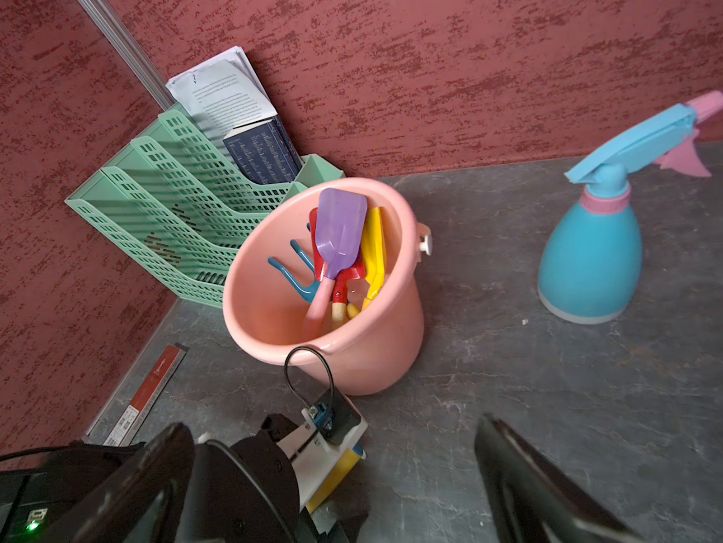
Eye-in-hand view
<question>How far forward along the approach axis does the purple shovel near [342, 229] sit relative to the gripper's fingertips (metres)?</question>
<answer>I'd say 0.291 metres.</answer>
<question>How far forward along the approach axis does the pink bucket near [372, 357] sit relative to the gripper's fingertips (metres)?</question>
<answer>I'd say 0.171 metres.</answer>
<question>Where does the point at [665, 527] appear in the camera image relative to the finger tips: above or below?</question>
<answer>In the camera image, the point at [665, 527] is below the finger tips.</answer>
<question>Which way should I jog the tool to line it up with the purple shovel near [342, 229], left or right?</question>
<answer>I'd say right.</answer>
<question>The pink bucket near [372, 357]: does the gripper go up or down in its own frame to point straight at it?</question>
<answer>To aim directly at the pink bucket near [372, 357], the end effector must shift, in its own frame, down.</answer>
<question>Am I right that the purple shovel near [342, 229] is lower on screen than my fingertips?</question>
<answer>No.</answer>
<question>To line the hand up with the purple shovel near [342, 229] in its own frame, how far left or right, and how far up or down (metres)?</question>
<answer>Move the gripper 0.012 metres right and 0.042 metres down.</answer>
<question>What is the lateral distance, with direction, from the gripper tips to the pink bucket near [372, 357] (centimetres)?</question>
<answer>Should be 4.0 centimetres right.</answer>
